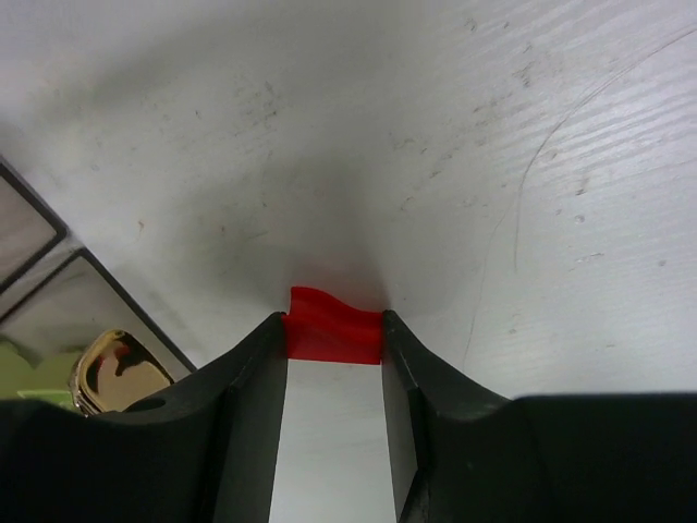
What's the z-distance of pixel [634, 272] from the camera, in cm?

Roughly 13.1 centimeters.

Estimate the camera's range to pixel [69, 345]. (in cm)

18.4 centimeters from the camera.

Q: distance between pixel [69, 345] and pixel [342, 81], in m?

I'd say 0.163 meters.

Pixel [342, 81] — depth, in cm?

Estimated at 10.9 centimeters.

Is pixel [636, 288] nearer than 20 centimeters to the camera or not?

Yes

